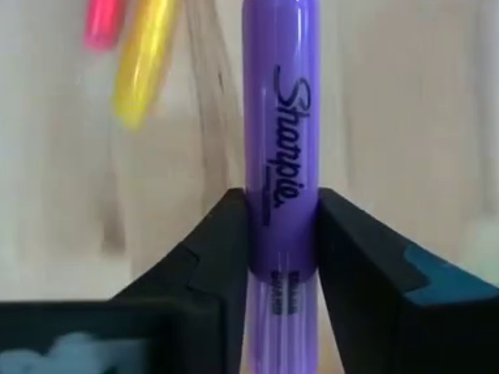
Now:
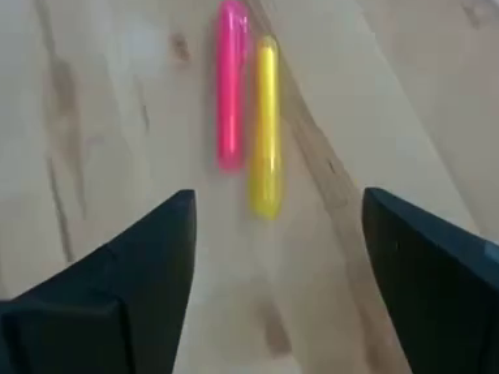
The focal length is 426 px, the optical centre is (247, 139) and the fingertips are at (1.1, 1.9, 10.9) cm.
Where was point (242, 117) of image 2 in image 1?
out of view
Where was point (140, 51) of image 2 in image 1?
out of view
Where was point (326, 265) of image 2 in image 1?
[185, 185]
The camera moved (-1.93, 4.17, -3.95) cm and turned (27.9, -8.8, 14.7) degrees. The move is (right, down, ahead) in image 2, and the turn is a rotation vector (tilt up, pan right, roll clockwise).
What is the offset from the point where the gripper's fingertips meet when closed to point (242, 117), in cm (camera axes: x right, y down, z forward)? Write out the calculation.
Same point in image 1: out of view, so can't triangulate
Depth ≈ 20.4 cm
Right of the camera = (x - centre x) * depth / focal length = (242 - 247) * 20.4 / 426 = -0.2 cm
Down from the camera = (y - centre y) * depth / focal length = (117 - 139) * 20.4 / 426 = -1.1 cm
From the fingertips = (right, down, depth) - fingertips = (-0.2, -1.1, 20.4) - (1.1, 1.9, 10.9) = (-1.3, -3.0, 9.5) cm
Between the fingers? no
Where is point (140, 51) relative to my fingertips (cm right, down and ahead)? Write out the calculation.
Same point in image 1: out of view, so can't triangulate
Depth ≈ 22.7 cm
Right of the camera = (x - centre x) * depth / focal length = (140 - 247) * 22.7 / 426 = -5.7 cm
Down from the camera = (y - centre y) * depth / focal length = (51 - 139) * 22.7 / 426 = -4.7 cm
From the fingertips = (right, down, depth) - fingertips = (-5.7, -4.7, 22.7) - (1.1, 1.9, 10.9) = (-6.8, -6.6, 11.8) cm
Between the fingers? no
